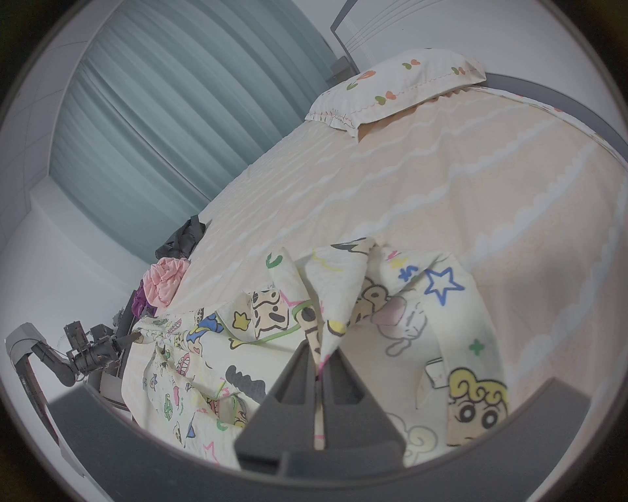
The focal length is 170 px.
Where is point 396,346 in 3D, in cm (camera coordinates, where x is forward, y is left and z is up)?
(9.0, -5.1, -5.9)

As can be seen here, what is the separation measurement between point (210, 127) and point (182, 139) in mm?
287

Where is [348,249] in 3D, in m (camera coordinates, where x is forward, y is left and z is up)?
(0.106, -0.022, 0.001)

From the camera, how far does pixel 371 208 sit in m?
0.17

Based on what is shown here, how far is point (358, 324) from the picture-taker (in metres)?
0.11

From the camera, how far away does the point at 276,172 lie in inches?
18.74

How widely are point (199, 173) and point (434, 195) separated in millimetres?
1763

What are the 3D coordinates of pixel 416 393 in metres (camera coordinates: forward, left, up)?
(0.068, -0.057, -0.079)

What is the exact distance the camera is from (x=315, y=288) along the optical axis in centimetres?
9.7

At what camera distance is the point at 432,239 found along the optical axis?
112 mm

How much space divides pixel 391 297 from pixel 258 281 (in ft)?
0.54

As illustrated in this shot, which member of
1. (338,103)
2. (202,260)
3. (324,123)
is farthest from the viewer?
(324,123)

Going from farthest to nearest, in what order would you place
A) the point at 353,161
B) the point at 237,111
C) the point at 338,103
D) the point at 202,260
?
1. the point at 237,111
2. the point at 202,260
3. the point at 338,103
4. the point at 353,161

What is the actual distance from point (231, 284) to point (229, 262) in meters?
0.06

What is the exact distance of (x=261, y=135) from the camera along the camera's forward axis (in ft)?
3.87

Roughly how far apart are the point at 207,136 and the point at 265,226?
57.07 inches

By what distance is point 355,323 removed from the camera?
0.11m

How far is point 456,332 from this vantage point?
7.3 cm

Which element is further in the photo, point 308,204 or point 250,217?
point 250,217

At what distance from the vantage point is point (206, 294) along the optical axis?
0.28 m

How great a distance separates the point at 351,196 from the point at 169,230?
2.27m

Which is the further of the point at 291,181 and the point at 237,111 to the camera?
the point at 237,111

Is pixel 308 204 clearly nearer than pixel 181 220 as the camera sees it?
Yes
